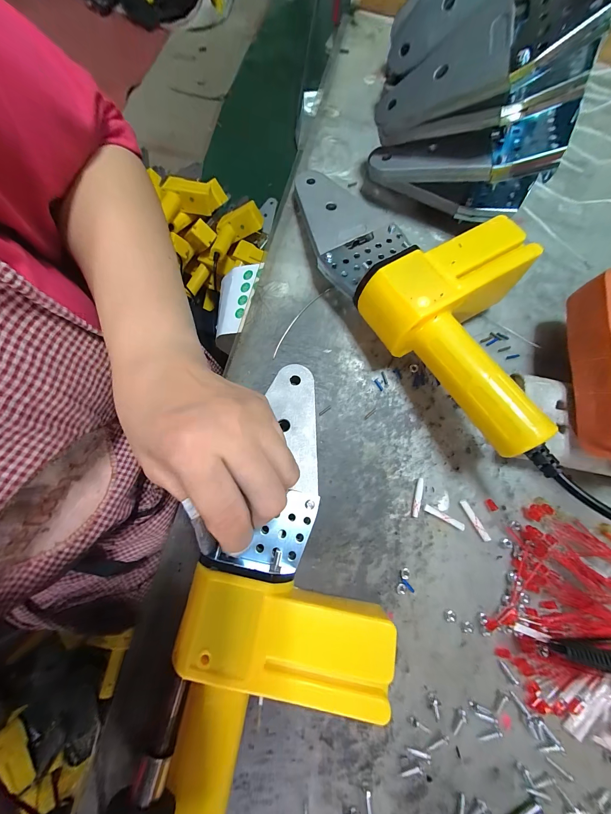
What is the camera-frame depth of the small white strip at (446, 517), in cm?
20.5
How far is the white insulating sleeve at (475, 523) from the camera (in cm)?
20.5
